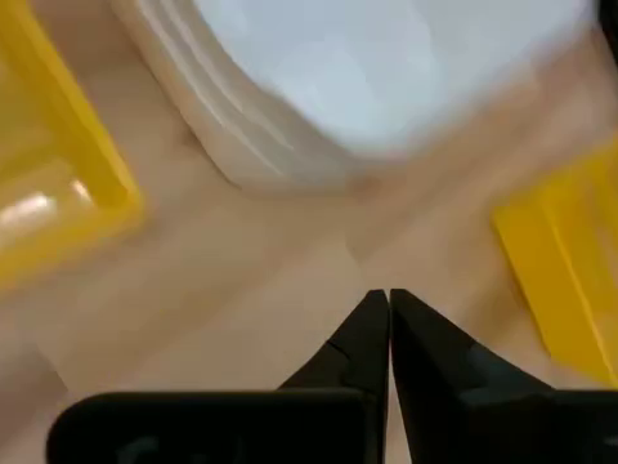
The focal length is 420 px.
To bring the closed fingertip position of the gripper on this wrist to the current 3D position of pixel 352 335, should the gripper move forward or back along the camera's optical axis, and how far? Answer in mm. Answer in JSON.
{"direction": "back", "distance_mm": 31}

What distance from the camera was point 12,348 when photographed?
0.602ft

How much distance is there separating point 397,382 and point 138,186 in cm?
15.9

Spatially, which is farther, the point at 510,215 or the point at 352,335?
the point at 510,215

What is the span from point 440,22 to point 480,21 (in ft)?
0.12

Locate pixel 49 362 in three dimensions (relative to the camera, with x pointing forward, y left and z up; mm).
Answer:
(187, 110, -56)

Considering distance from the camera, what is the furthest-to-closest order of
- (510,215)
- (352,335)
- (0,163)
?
(510,215)
(0,163)
(352,335)

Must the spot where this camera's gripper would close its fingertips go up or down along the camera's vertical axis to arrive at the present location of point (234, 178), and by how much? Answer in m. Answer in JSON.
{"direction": "up", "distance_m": 0.047}

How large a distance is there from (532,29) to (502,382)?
1.106 feet

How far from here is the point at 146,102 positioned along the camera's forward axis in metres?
0.21

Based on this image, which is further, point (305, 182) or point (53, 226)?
point (305, 182)

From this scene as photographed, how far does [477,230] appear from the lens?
27.5cm

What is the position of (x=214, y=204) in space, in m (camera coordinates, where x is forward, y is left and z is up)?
(0.216, 0.047, 0.014)

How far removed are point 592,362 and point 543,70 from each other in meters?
0.22

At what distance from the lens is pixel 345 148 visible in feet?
0.70

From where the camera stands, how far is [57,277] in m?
0.19

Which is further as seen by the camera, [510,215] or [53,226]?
[510,215]

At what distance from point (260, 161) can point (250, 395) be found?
0.609ft

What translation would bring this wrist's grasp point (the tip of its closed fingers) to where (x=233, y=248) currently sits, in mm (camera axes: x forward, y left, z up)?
(110, 59, 12)

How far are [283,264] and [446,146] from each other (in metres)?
0.14

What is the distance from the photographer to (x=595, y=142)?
326 millimetres

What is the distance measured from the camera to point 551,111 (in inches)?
12.17

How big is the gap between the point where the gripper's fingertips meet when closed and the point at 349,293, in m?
0.13

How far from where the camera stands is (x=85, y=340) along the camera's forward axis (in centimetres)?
19.3

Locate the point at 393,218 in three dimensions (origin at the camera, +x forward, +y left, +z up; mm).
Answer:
(252, -52, 8)

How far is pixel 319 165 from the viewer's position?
0.720 ft

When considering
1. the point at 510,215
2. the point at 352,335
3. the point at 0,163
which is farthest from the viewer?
the point at 510,215
